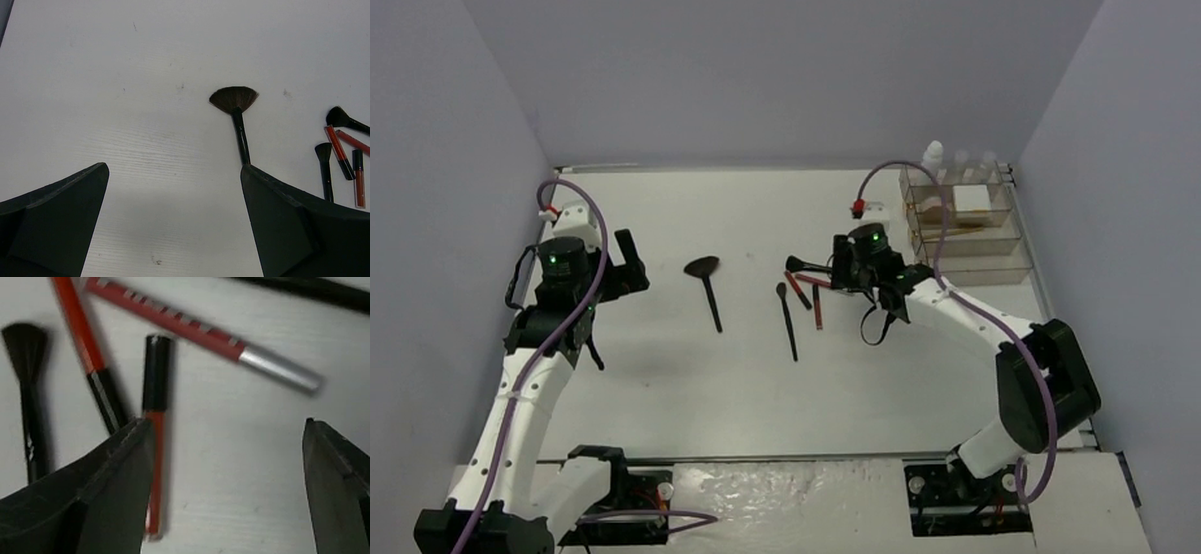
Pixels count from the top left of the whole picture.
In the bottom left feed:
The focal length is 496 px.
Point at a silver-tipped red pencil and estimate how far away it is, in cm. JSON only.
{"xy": [194, 330], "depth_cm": 24.3}
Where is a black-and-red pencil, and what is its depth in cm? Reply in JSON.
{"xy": [157, 385], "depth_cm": 24.7}
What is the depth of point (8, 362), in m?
0.270
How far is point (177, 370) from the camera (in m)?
0.254
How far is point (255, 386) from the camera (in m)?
0.248
